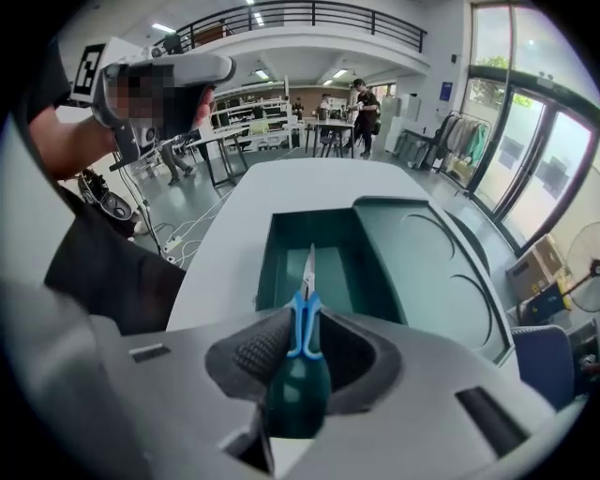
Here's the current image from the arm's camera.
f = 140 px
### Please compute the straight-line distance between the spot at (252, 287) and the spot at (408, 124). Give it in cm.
470.0 cm

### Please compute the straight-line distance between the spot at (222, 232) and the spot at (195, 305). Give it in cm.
14.8 cm

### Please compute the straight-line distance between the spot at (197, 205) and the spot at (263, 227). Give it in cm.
208.9 cm

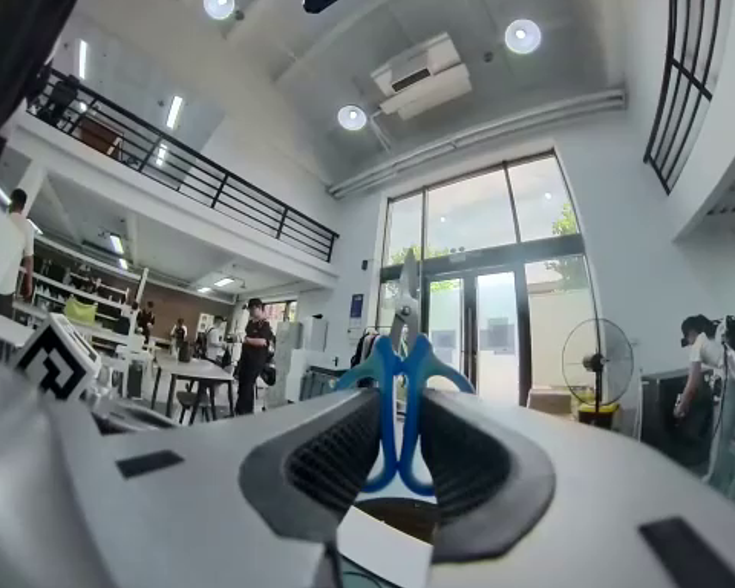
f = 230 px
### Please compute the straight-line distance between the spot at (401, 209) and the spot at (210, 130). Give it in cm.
500.3 cm

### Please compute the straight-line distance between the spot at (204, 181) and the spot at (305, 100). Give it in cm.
288.9 cm

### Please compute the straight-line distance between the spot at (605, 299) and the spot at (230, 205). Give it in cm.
574.5 cm

